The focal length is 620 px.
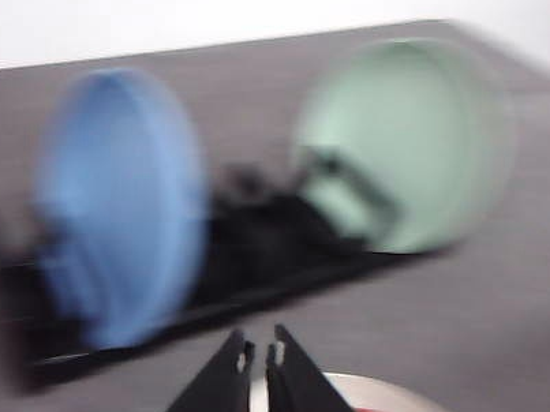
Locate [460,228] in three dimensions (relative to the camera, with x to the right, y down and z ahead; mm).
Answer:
(193, 23, 653)

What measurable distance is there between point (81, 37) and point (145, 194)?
1.434 ft

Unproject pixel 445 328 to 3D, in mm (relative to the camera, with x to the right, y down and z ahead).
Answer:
(146, 105, 539)

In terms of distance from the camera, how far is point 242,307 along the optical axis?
1.636 feet

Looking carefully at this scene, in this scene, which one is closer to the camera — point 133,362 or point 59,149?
point 133,362

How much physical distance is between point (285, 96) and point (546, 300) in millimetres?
412

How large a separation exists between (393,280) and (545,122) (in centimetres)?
44.0

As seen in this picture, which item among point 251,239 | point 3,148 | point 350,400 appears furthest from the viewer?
point 3,148

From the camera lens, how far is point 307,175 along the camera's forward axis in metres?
0.629

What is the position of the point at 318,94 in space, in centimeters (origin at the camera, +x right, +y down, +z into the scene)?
(5.9, -15.1, 84.1)

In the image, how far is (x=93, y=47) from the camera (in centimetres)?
82.1

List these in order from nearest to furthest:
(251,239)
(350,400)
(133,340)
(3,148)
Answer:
(133,340) → (350,400) → (251,239) → (3,148)

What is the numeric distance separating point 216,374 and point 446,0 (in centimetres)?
117.5

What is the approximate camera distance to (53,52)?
2.614ft

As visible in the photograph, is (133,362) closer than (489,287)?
Yes

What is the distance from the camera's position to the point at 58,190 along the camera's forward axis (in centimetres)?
50.6

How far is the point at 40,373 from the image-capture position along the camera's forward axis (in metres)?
0.424

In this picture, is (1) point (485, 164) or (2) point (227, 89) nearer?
(1) point (485, 164)

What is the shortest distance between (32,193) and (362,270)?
324 mm

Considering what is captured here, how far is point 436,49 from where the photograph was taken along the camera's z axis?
0.564m

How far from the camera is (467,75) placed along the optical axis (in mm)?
542

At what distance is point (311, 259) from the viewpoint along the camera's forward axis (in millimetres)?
556

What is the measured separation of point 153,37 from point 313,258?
463mm
